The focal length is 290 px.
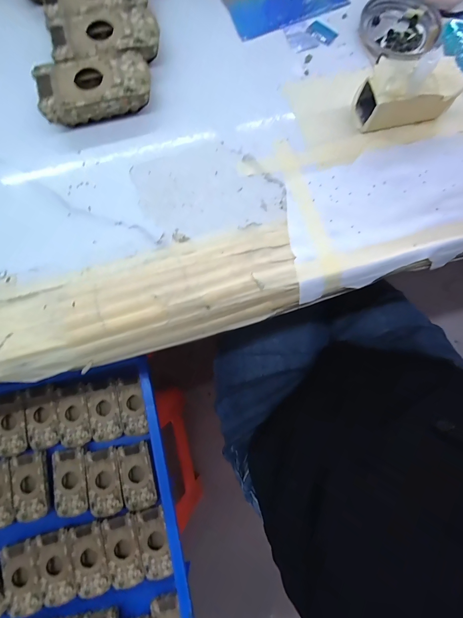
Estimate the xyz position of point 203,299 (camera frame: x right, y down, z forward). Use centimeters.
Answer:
(-2.3, -0.7, 23.4)

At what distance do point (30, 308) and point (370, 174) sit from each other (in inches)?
12.37

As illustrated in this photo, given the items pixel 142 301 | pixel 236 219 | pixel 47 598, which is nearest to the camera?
pixel 142 301

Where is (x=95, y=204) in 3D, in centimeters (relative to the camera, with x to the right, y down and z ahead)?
(-12.0, -9.2, 25.6)

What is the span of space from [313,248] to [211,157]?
0.124 meters

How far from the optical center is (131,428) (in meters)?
0.479

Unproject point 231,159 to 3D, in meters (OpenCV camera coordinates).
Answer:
(0.000, -0.137, 0.266)

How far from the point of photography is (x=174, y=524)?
408 millimetres

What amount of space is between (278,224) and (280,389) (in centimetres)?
21.0

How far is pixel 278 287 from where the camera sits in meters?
0.239

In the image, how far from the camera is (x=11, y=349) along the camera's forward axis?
231 mm

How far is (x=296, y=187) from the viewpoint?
26.0 centimetres

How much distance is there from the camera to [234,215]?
0.835 ft

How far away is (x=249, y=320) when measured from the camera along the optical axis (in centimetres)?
25.0

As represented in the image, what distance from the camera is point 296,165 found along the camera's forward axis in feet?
0.865

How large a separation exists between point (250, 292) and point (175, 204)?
0.342ft

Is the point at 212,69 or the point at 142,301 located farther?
the point at 212,69

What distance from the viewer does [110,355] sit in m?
0.241

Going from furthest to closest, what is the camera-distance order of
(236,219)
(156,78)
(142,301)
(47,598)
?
(47,598)
(156,78)
(236,219)
(142,301)

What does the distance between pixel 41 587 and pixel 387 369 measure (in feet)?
1.903

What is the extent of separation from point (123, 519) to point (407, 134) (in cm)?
61.6

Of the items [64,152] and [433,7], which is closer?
[64,152]

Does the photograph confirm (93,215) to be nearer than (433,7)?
Yes
